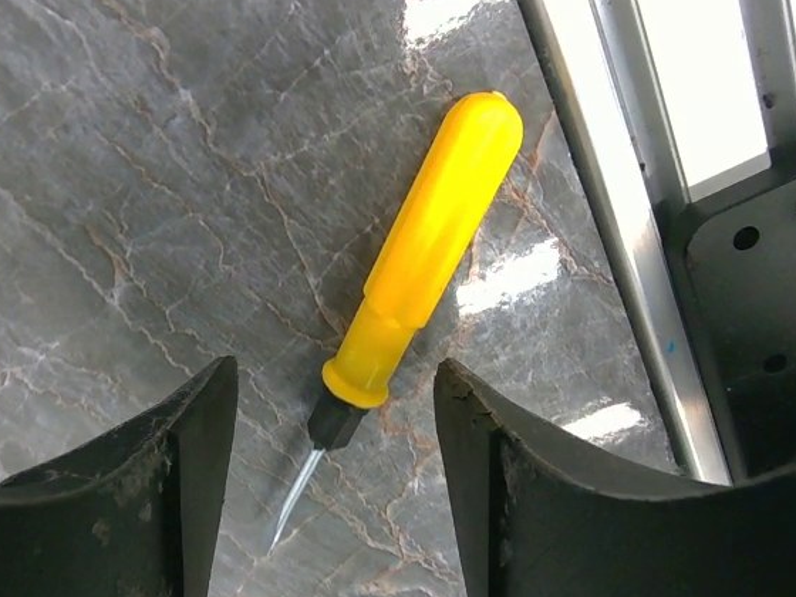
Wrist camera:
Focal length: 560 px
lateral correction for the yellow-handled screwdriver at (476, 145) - right
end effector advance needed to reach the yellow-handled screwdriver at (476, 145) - 24mm
